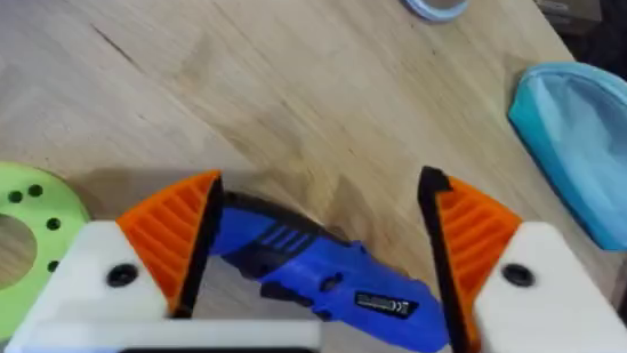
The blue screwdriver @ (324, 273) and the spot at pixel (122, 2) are 20.4 centimetres apart.
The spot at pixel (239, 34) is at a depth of 27.8 centimetres.
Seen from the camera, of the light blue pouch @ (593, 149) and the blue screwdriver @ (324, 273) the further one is the light blue pouch.
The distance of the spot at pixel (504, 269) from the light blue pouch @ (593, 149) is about 31.5 centimetres.
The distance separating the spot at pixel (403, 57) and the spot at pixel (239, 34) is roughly 13.8 centimetres.
